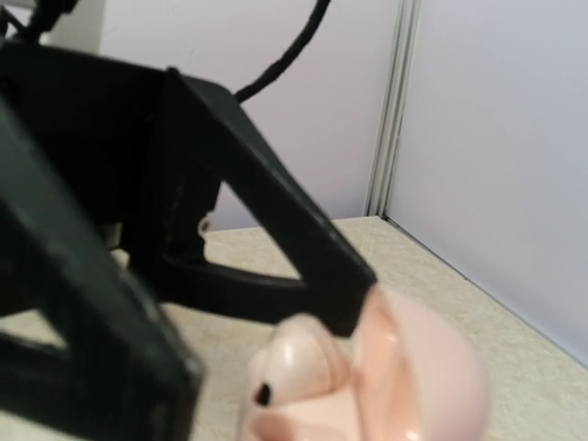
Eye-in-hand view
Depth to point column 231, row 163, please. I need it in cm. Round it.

11 centimetres

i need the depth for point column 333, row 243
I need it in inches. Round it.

4 inches

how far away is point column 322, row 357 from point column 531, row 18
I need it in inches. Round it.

29 inches

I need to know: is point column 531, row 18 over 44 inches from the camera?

no

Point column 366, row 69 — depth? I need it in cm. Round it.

88 centimetres

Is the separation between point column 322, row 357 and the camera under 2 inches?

no

